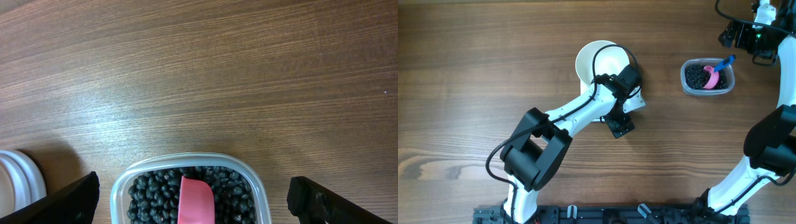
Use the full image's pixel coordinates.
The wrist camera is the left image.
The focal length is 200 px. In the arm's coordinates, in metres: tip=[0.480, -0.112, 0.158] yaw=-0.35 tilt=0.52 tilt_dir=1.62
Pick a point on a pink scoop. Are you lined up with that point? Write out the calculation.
Pink scoop: at (196, 199)
Going straight down, the gripper lands at: (220, 153)
Error right in the image ≈ -0.023 m
Error up in the image ≈ -0.046 m
Image right, in the arm's axes = (cos(yaw), sin(yaw)) = (cos(-0.35), sin(-0.35)) = (0.939, -0.343)
Image up, in the arm's axes = (-sin(yaw), cos(yaw)) = (0.343, 0.939)
Move = error right · image right + error up · image up = -0.023 · (0.939, -0.343) + (-0.046) · (0.343, 0.939) = (-0.037, -0.035) m
Goal = tip + move = (0.480, -0.112) + (-0.037, -0.035) = (0.443, -0.147) m
Distance to move = √((-0.037)² + (-0.035)²) = 0.051 m
Lined up (within 0.02 m)? 0.051 ≥ 0.02, so no
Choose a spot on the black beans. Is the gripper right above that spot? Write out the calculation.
Black beans: at (156, 189)
Going straight down, the gripper lands at: (220, 153)
Error right in the image ≈ -0.068 m
Error up in the image ≈ -0.043 m
Image right, in the arm's axes = (cos(yaw), sin(yaw)) = (cos(-0.35), sin(-0.35)) = (0.939, -0.343)
Image up, in the arm's axes = (-sin(yaw), cos(yaw)) = (0.343, 0.939)
Move = error right · image right + error up · image up = -0.068 · (0.939, -0.343) + (-0.043) · (0.343, 0.939) = (-0.079, -0.017) m
Goal = tip + move = (0.480, -0.112) + (-0.079, -0.017) = (0.401, -0.129) m
Distance to move = √((-0.079)² + (-0.017)²) = 0.081 m
Lined up (within 0.02 m)? 0.081 ≥ 0.02, so no
